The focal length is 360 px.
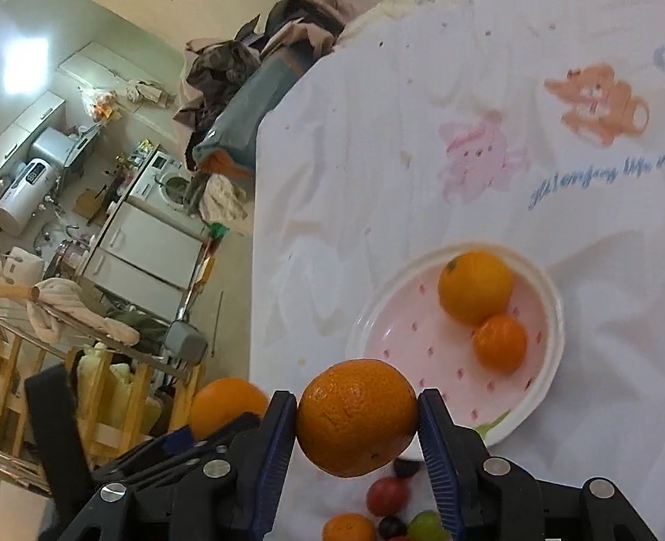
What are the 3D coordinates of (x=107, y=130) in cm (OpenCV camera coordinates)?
(-200.8, -128.8, 260.3)

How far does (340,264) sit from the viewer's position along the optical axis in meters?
0.443

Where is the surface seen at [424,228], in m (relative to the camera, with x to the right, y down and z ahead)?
(0.099, -0.047, 0.383)

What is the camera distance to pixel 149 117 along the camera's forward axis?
2.672 metres

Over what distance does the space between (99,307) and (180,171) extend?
1.314m

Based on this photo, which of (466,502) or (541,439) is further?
(541,439)

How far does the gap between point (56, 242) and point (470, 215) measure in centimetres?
306.6

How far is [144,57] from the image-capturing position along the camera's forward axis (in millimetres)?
2732

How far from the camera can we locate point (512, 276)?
26.2 centimetres

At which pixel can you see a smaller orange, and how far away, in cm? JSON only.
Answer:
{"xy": [356, 426], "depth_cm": 10.3}

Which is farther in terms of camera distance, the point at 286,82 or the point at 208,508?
the point at 286,82

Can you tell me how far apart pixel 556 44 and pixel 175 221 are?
109.42 inches

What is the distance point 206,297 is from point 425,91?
2.125 m

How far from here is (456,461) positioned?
7.3cm

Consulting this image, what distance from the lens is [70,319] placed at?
116.0 cm

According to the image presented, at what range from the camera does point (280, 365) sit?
40.8 centimetres

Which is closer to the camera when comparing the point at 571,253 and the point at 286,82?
the point at 571,253

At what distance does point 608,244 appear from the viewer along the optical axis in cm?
21.5
